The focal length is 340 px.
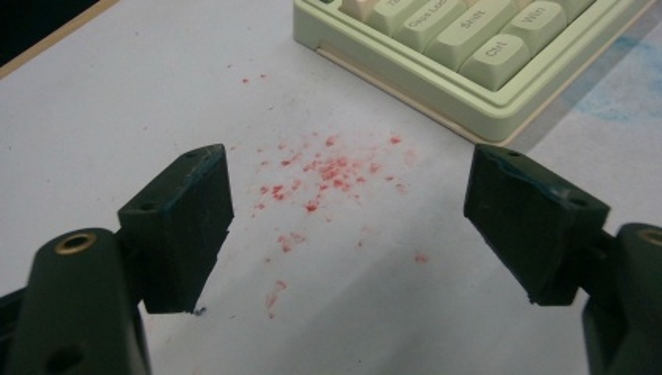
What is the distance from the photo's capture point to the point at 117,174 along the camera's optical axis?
201 millimetres

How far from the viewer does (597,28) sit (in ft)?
0.447

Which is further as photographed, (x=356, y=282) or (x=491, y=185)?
(x=356, y=282)

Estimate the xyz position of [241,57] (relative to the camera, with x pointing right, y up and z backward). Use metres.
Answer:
(-0.061, 0.089, -0.228)

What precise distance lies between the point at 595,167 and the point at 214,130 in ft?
0.604

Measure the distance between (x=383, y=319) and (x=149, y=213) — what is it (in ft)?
0.285

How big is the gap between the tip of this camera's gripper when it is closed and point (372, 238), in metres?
0.041

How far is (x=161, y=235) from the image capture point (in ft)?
0.233

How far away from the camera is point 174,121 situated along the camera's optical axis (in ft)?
0.696

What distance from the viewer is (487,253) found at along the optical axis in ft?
0.403

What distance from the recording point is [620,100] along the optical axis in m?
0.139

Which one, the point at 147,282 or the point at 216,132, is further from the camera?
the point at 216,132

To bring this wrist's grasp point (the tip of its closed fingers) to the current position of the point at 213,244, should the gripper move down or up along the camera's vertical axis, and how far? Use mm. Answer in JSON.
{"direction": "down", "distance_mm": 20}

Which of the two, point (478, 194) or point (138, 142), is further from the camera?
point (138, 142)

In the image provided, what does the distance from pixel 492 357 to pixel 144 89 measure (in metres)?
0.259

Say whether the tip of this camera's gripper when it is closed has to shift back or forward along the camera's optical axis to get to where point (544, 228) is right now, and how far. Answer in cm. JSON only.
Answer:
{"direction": "back", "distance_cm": 3.2}

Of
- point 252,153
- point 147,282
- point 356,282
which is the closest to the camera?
point 147,282

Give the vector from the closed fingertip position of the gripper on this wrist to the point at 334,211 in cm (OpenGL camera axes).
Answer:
(-0.3, -1.5, -4.1)

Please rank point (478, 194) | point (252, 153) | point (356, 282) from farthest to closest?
1. point (252, 153)
2. point (356, 282)
3. point (478, 194)

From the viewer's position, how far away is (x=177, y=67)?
0.796 feet

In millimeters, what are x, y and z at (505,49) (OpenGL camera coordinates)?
(68, 54, -131)

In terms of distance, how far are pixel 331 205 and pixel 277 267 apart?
1.40 inches

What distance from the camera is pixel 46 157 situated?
230 millimetres

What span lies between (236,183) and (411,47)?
0.106 m

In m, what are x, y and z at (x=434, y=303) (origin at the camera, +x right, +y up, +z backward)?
(0.036, -0.041, -0.119)

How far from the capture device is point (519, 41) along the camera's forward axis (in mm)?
131

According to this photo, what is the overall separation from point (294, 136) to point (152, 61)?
6.21 inches
